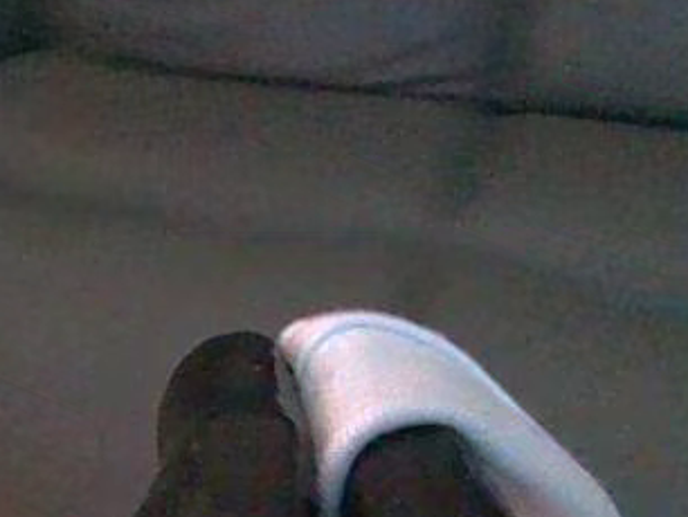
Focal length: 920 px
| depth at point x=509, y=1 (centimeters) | 91.1 |
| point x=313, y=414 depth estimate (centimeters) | 7.8 |
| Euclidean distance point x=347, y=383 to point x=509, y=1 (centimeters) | 88.4 |
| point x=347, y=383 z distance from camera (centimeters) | 7.9 |
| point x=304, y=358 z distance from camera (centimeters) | 8.8 |
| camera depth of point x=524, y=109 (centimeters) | 91.0 |
